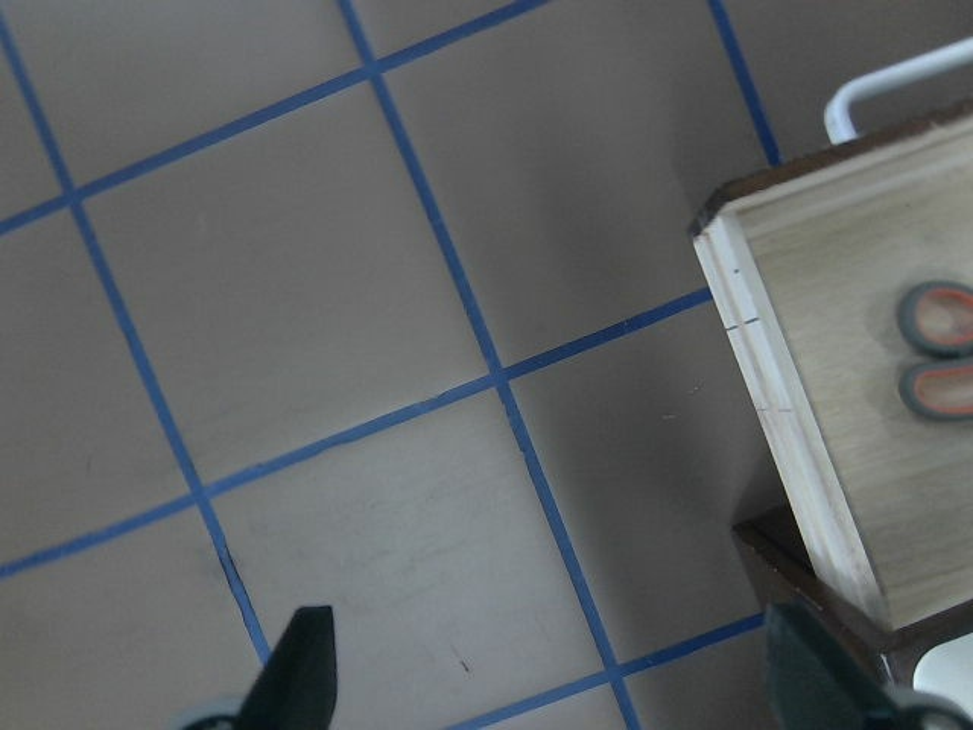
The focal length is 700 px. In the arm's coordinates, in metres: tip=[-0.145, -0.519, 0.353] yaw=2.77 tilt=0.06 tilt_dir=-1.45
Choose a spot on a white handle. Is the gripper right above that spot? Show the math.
White handle: at (944, 60)
Where the gripper would land: (521, 419)
Error right in the image ~ 0.221 m
Error up in the image ~ 0.207 m
Image right, in the arm's axes = (cos(yaw), sin(yaw)) = (cos(2.77), sin(2.77)) = (-0.932, 0.363)
Image up, in the arm's axes = (-sin(yaw), cos(yaw)) = (-0.363, -0.932)
Move = error right * image right + error up * image up = 0.221 * (-0.932, 0.363) + 0.207 * (-0.363, -0.932) = (-0.281, -0.113) m
Goal = tip + move = (-0.145, -0.519) + (-0.281, -0.113) = (-0.426, -0.632) m
Length of the move = sqrt((-0.281)**2 + (-0.113)**2) = 0.303 m
Lined up (within 0.02 m)? 0.303 >= 0.02, so no
